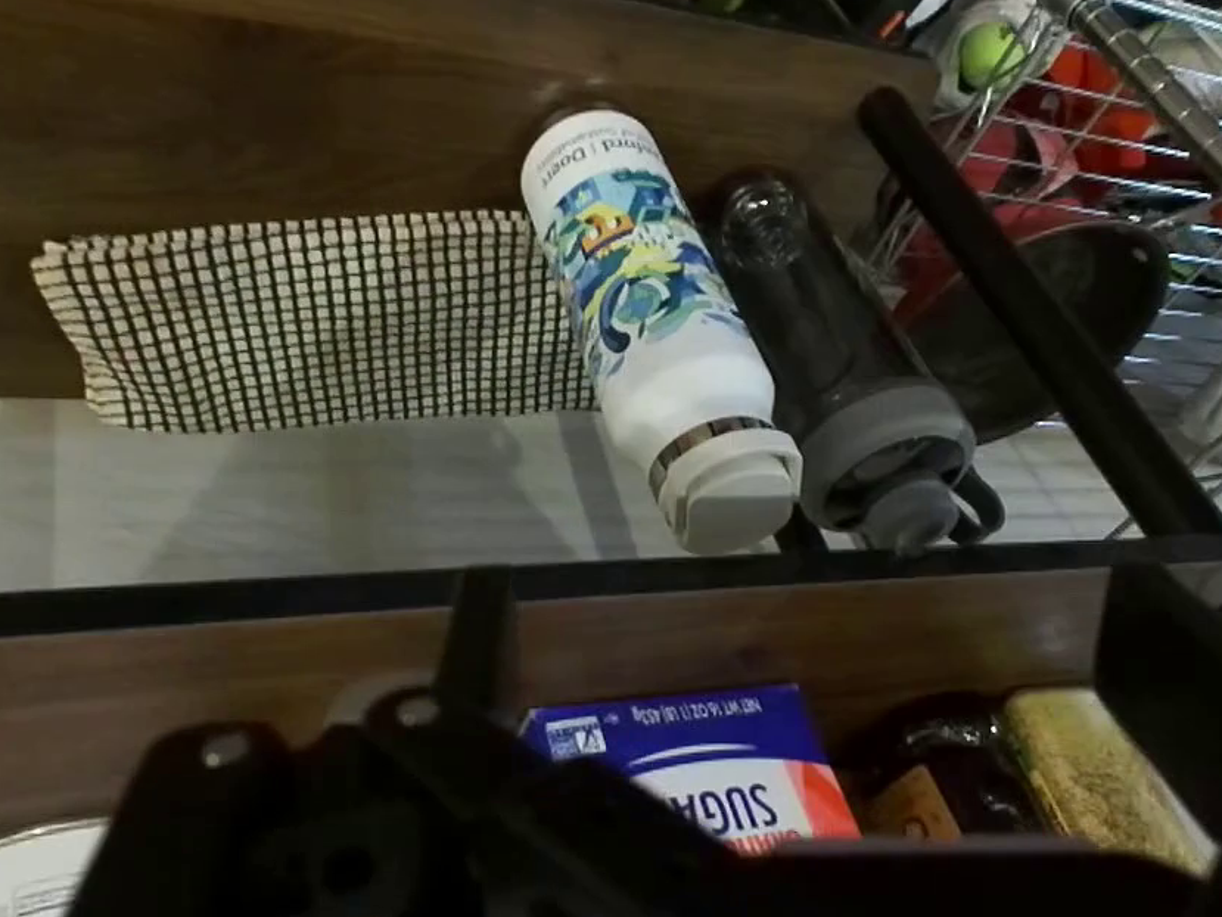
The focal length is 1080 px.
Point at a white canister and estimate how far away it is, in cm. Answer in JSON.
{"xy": [674, 363], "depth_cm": 45.1}
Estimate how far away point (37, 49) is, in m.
0.458
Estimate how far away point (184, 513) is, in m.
0.714
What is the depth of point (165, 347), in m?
0.581
